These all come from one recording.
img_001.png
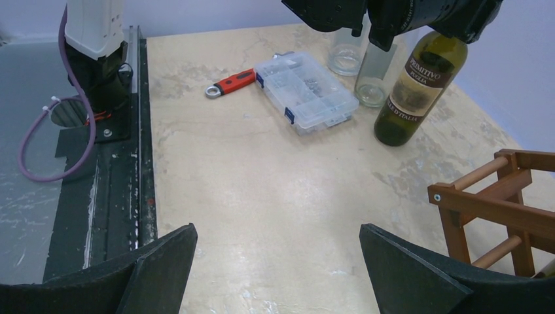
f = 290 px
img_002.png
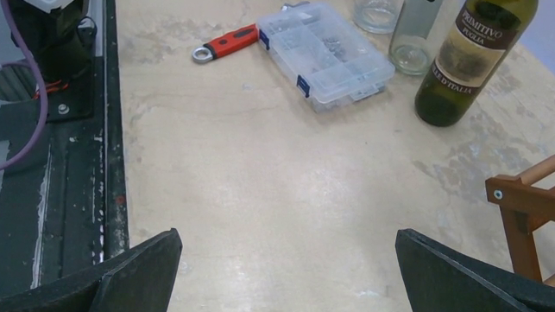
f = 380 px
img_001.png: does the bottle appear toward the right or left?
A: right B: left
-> A: right
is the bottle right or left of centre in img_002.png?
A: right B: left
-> A: right
